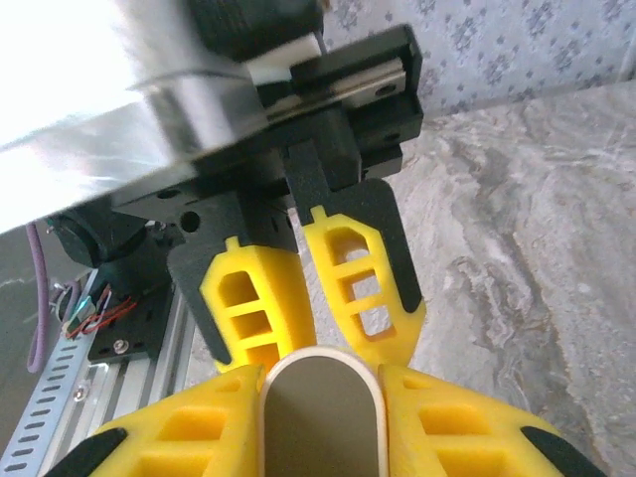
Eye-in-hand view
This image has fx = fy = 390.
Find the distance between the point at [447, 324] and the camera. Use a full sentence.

The point at [447, 324] has a depth from the camera of 34.0 cm.

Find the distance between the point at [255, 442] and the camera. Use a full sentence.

The point at [255, 442] has a depth from the camera of 7.0 cm.

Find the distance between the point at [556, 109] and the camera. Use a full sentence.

The point at [556, 109] has a depth from the camera of 56.8 cm.

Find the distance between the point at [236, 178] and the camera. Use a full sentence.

The point at [236, 178] has a depth from the camera of 11.2 cm.

